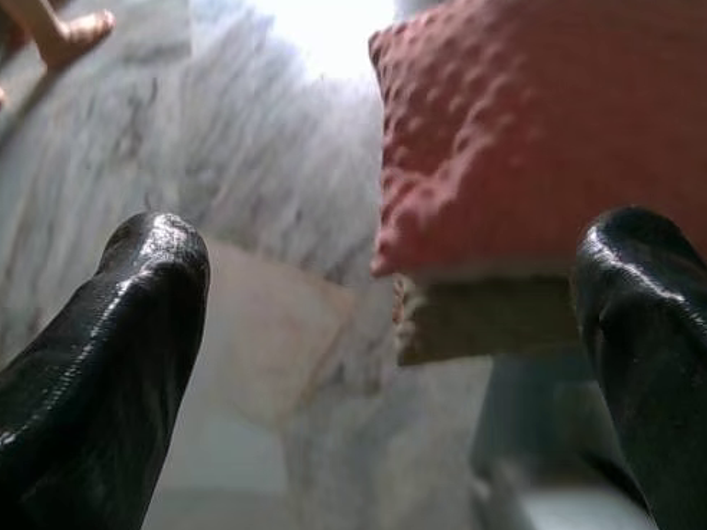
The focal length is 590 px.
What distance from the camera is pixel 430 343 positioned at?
0.384 metres

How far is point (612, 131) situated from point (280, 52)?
99.0 centimetres

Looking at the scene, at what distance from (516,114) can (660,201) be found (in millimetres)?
90

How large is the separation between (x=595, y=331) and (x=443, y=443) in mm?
631

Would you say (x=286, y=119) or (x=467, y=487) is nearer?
(x=467, y=487)

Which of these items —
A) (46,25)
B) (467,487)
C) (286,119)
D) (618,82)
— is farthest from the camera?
(46,25)

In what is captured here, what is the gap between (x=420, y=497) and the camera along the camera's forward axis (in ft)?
2.174

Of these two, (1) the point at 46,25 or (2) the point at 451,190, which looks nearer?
(2) the point at 451,190

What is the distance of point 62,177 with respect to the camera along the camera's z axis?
1114mm

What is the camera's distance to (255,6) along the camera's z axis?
1310 mm

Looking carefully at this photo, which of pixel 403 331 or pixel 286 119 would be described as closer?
pixel 403 331

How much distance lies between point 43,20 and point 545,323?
134.1 centimetres

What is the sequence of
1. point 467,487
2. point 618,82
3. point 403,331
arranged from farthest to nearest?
point 467,487
point 403,331
point 618,82

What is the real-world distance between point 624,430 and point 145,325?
0.068m

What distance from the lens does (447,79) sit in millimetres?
368

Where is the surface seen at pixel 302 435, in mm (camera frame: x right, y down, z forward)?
(-63, 211, 733)

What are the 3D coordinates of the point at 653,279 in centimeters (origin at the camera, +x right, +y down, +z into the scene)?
(4.1, 0.2, 8.0)

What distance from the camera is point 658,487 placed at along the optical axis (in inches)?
3.02

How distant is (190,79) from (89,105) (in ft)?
0.764

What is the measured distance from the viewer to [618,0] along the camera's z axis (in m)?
0.359

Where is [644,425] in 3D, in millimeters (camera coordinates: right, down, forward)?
(39, 21, 79)

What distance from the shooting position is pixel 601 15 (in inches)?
13.93

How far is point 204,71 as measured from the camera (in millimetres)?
1209
